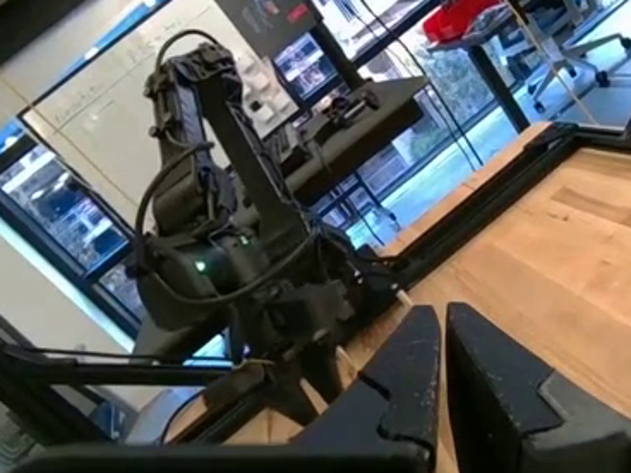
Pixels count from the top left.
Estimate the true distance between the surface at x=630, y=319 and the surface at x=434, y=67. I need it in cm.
Straight line: 312.8 cm.

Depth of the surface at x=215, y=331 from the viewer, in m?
1.061 m or so.

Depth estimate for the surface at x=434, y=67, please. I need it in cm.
It's 331.1 cm away.

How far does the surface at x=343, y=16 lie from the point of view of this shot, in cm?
The surface at x=343, y=16 sits about 334.4 cm away.

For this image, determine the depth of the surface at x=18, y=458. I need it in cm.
230.3 cm or so.

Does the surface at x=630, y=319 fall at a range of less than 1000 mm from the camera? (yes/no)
yes

